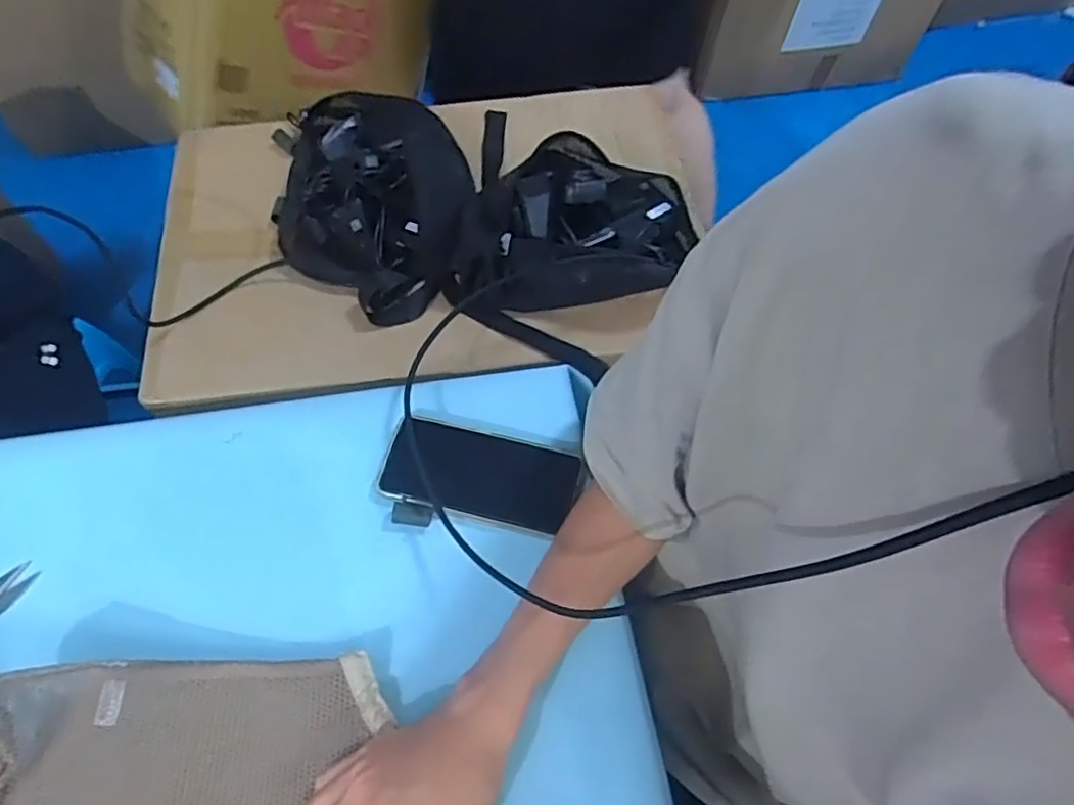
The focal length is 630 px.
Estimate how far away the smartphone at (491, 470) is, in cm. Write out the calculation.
Opposite edges: (386, 453), (576, 496)
Actual size parallel to the image plane ~ 16.4 cm
Size in the image = sqrt((576 - 386)**2 + (496 - 453)**2) = 195 px
Depth = focal length * actual size / size in the image = 630 * 16.4 / 195 = 53.0 cm
